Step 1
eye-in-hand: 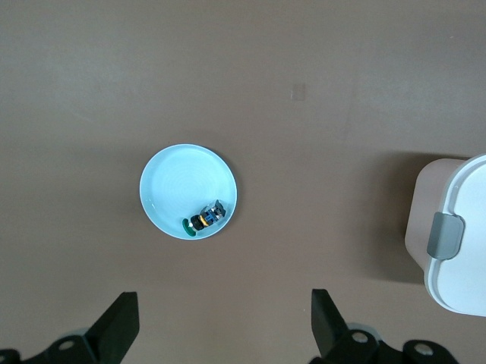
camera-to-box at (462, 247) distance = 0.395 m
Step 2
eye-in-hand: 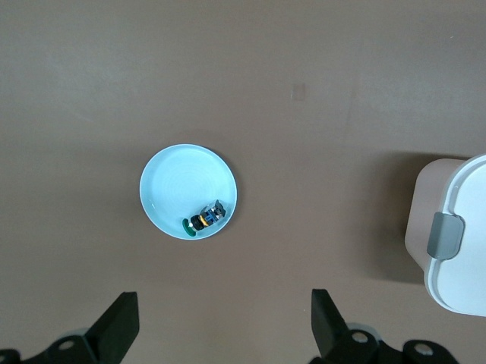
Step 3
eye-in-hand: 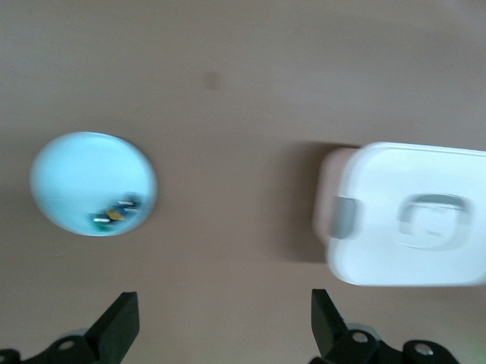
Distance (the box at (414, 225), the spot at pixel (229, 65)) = 0.405 m
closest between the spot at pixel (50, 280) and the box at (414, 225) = the box at (414, 225)
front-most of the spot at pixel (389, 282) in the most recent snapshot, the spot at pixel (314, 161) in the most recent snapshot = the spot at pixel (389, 282) in the most recent snapshot
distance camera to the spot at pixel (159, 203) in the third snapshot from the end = 0.572 m
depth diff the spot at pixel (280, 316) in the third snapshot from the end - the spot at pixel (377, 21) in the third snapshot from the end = 0.125 m
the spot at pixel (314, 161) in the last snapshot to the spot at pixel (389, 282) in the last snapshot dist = 0.251 m
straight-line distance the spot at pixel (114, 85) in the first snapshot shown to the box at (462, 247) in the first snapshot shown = 0.611 m
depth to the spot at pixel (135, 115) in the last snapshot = 0.505 m
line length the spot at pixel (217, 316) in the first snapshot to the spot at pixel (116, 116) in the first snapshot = 0.450 m
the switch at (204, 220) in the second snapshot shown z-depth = 0.540 m
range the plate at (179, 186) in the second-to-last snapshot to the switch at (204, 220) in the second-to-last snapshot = 0.084 m
